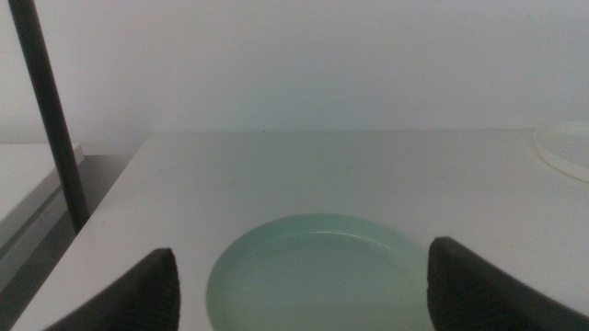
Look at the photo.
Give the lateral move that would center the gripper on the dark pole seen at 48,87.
left: 226 mm
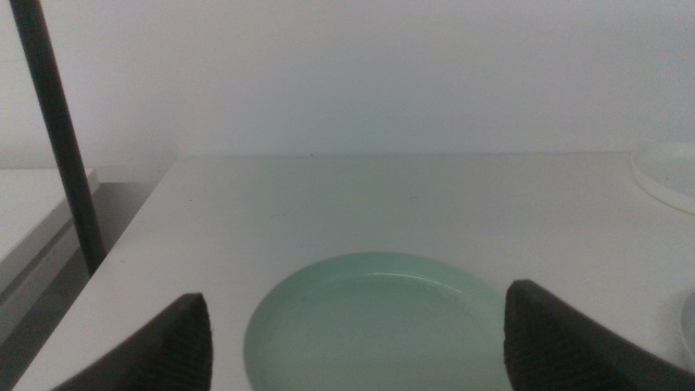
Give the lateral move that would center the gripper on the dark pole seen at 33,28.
left: 230 mm
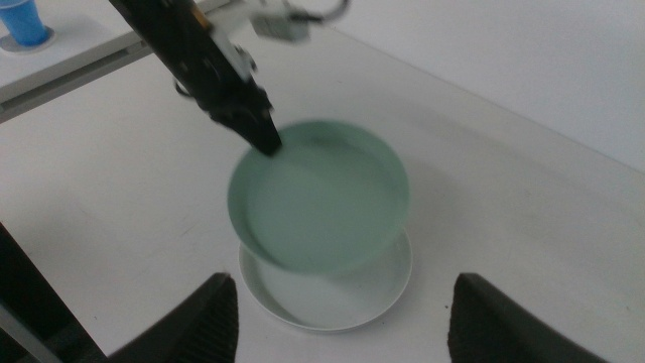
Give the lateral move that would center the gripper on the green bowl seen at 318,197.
left: 10 mm
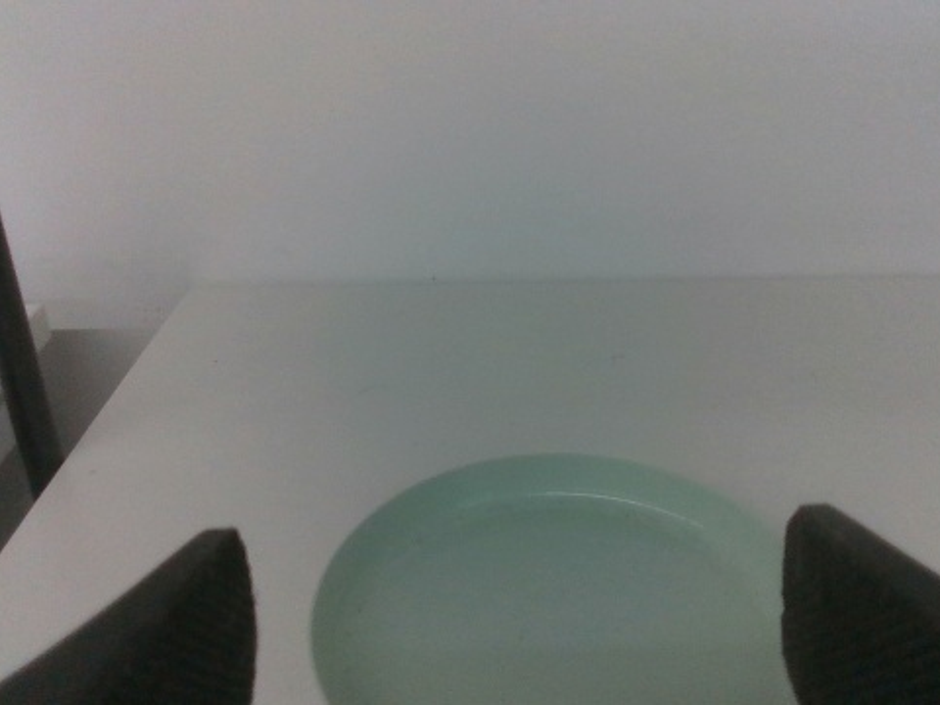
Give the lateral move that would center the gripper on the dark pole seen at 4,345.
left: 238 mm
